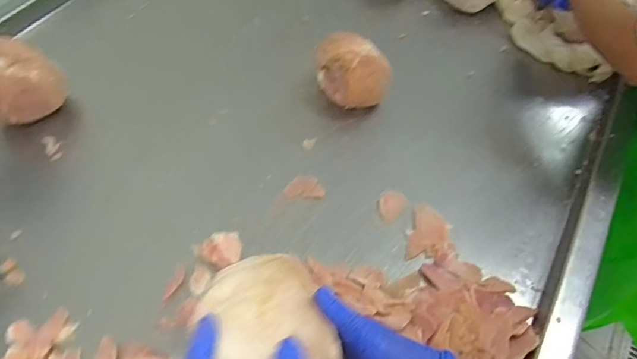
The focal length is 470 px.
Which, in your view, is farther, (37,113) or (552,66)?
(552,66)

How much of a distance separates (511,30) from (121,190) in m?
0.779

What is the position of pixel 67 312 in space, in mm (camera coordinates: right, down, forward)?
(-310, 164, 576)

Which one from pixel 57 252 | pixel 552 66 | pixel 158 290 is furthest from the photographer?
pixel 552 66

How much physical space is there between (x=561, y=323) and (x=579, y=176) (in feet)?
0.852

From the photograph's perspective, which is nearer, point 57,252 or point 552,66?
point 57,252

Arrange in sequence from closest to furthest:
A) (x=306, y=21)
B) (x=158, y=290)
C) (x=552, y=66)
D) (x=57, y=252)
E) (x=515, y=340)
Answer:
(x=515, y=340)
(x=158, y=290)
(x=57, y=252)
(x=552, y=66)
(x=306, y=21)

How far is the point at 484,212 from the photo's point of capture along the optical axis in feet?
2.206

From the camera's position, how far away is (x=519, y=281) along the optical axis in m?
0.618

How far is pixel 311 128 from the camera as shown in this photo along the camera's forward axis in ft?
2.537

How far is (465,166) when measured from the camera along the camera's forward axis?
71.8 centimetres

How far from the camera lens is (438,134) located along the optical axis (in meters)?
0.740

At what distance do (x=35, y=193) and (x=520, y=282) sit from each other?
73.3 cm

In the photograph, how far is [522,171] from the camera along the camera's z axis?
70.7 centimetres

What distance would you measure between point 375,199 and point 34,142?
548 millimetres

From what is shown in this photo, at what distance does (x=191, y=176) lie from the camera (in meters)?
0.747

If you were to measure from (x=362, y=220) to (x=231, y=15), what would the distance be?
559 millimetres

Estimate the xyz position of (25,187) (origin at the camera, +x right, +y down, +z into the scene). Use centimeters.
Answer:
(-46.2, 1.3, 73.5)

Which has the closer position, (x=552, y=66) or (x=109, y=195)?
(x=109, y=195)

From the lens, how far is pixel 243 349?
0.335 metres

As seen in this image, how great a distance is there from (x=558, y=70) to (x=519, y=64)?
69 millimetres

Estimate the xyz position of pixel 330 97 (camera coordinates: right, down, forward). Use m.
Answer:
(0.021, -0.140, 0.795)

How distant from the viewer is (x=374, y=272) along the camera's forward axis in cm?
60.8
